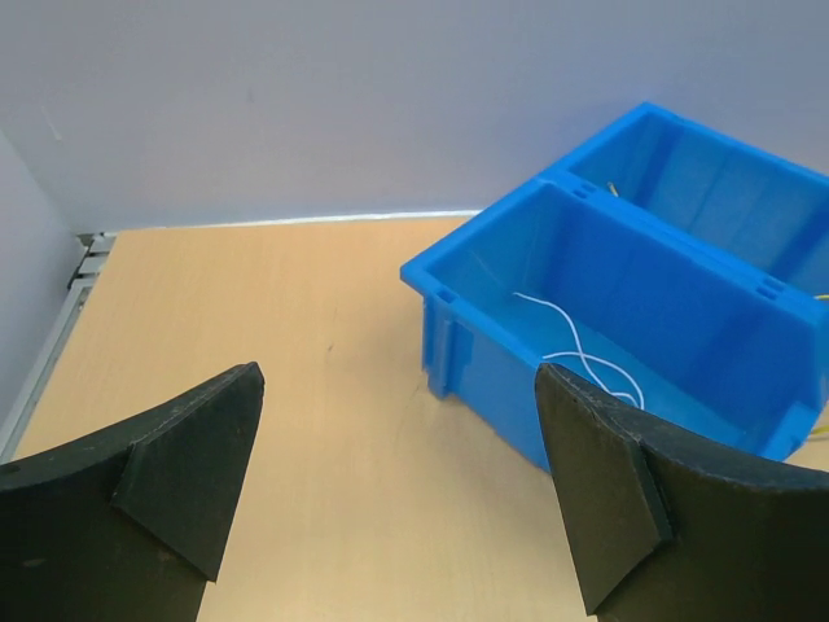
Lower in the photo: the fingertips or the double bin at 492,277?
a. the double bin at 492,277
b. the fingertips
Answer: b. the fingertips
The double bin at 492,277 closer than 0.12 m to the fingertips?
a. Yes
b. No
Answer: b. No
